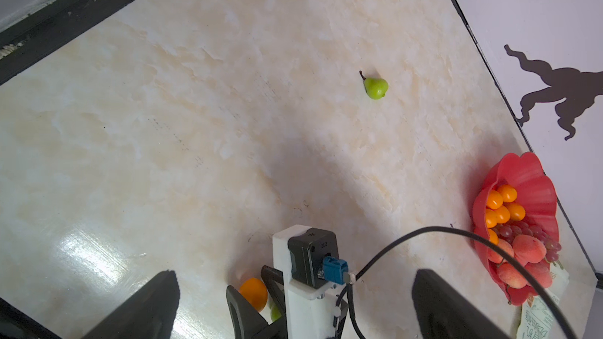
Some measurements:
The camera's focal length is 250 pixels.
Is the straight-line separation between the orange ball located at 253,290 and the gripper's fingertips more than 30 cm? Answer in JSON.
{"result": false}

Is the orange ball to the right of the green fruit located at 375,85 or to the left of it, in the image? Answer in JSON.
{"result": "left"}

On screen, must the green fruit located at 375,85 move down or up to reach the orange ball? Answer in JSON.
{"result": "down"}

Does the gripper overshoot the green fruit located at 375,85 with its fingertips when it advances 50 cm in its pointing direction? Answer in JSON.
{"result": true}

